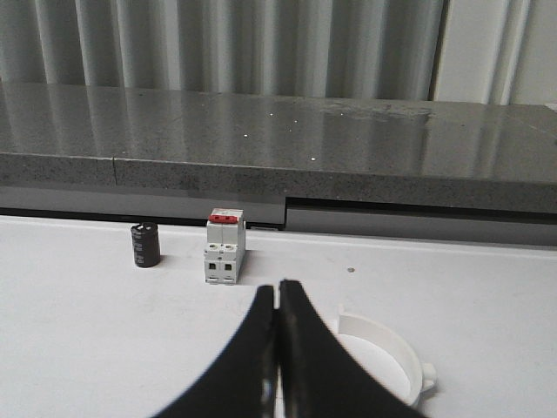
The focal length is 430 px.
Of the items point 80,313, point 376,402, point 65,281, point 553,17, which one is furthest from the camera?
point 553,17

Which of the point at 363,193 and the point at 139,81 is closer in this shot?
the point at 363,193

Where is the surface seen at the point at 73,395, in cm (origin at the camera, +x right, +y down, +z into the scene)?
(-15.5, 15.1, 33.2)

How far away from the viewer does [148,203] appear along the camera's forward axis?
0.601 metres

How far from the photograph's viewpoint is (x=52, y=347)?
1.246 feet

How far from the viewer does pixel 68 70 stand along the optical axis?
110.1 cm

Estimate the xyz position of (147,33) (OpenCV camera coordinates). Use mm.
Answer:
(-312, -402, 1051)

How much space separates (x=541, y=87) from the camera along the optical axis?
103.1cm

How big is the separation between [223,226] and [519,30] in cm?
88.2

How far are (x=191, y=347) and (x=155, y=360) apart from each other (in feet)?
0.104

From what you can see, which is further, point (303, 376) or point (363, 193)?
point (363, 193)

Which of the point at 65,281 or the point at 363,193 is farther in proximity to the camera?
the point at 363,193

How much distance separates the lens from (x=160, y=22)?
3.371 feet

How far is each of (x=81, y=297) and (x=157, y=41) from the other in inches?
30.70

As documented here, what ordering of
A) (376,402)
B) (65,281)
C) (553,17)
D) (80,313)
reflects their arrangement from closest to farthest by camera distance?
(376,402) < (80,313) < (65,281) < (553,17)

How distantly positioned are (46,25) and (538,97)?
1198 millimetres

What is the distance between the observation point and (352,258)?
1.760 feet

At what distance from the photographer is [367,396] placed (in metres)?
0.065

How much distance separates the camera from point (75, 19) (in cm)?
106.1

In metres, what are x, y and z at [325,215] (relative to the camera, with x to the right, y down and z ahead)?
(0.068, 0.023, 0.588)

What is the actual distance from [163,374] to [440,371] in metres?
0.234

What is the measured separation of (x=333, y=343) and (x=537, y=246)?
0.602m

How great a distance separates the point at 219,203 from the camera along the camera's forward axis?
592 mm
